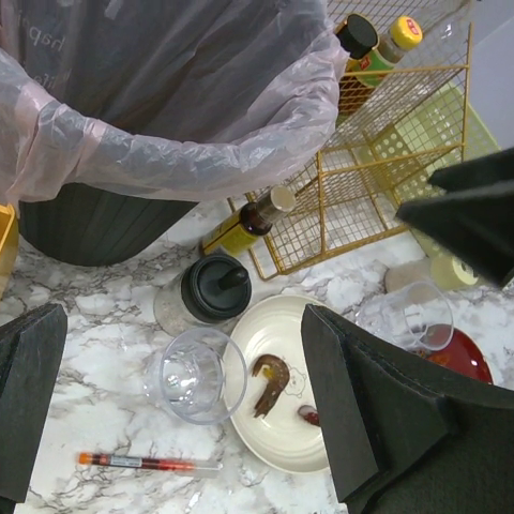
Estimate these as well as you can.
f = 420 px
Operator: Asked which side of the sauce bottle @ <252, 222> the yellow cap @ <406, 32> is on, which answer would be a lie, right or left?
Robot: left
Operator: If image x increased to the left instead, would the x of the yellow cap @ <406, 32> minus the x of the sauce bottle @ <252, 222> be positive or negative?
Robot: negative
